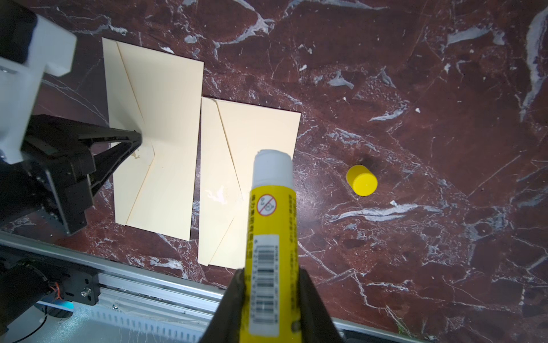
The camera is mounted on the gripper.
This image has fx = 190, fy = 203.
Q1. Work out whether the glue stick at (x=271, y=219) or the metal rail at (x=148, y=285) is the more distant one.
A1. metal rail

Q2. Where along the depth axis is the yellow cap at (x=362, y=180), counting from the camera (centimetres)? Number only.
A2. 20.2

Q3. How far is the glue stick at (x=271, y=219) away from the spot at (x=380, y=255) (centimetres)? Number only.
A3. 24.5

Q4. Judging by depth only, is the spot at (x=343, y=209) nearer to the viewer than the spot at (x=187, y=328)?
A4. yes

